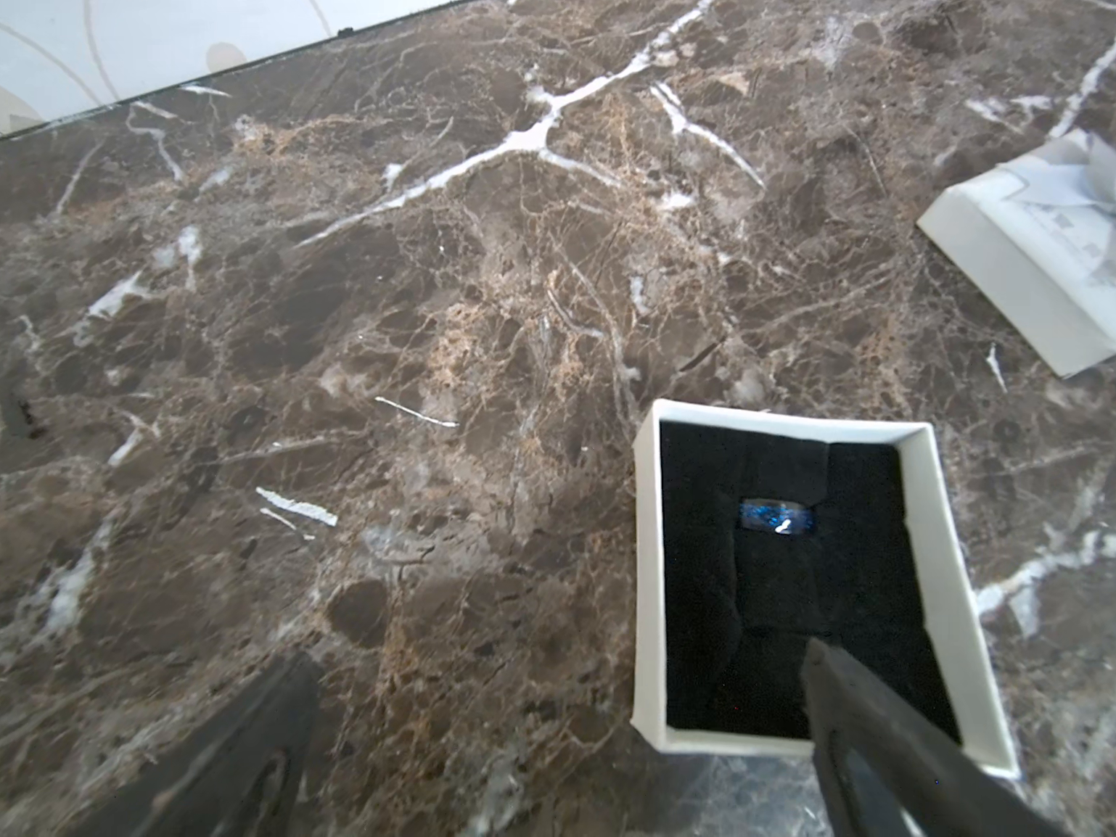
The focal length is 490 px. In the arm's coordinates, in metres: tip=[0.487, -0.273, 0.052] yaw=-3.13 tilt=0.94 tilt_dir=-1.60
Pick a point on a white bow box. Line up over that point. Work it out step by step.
White bow box: pixel (1032, 252)
Going straight down, the gripper lands at: (552, 672)
Error right in the image ≈ 0.165 m
Error up in the image ≈ 0.122 m
Image right, in the arm's axes = (cos(yaw), sin(yaw)) = (cos(-3.13), sin(-3.13)) = (-1.000, -0.012)
Image up, in the arm's axes = (-sin(yaw), cos(yaw)) = (0.012, -1.000)
Move = error right × image right + error up × image up = 0.165 × (-1.000, -0.012) + 0.122 × (0.012, -1.000) = (-0.164, -0.124) m
New position = tip + move = (0.487, -0.273) + (-0.164, -0.124) = (0.323, -0.397) m
Length of the move = √((-0.164)² + (-0.124)²) = 0.206 m
Lined up already (within 0.02 m)? 0.206 ≥ 0.02, so no
